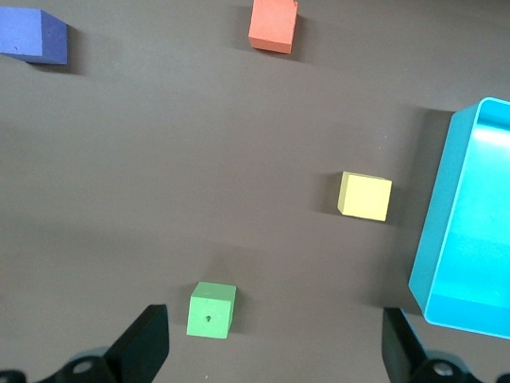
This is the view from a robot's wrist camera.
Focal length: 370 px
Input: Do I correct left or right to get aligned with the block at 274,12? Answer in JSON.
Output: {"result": "left"}
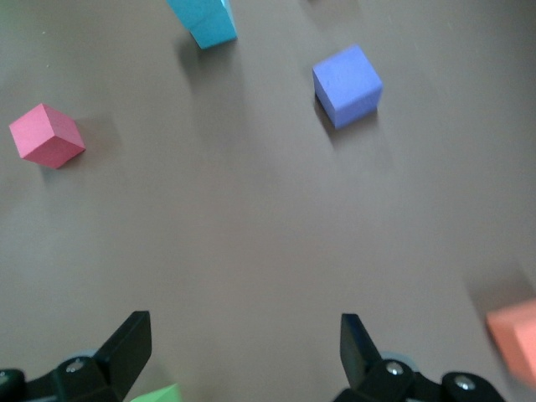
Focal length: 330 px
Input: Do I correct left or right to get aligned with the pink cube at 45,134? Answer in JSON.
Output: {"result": "left"}
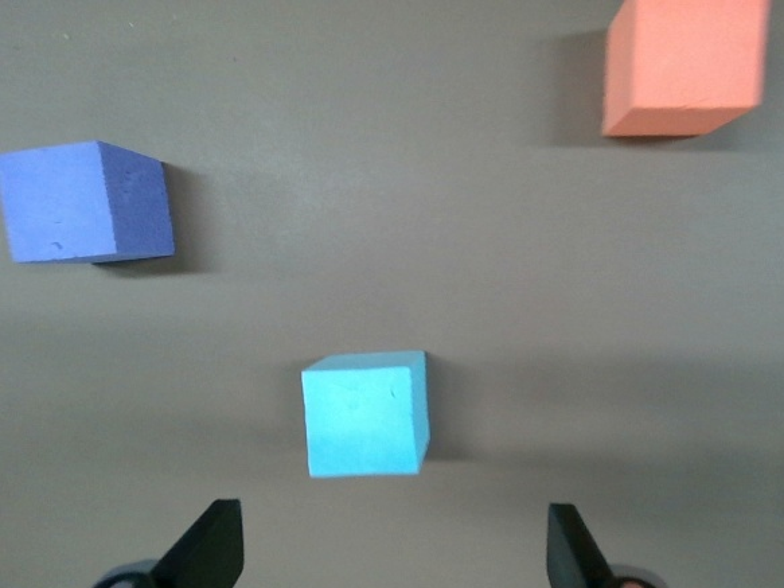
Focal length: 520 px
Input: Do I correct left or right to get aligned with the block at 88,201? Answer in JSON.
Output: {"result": "left"}
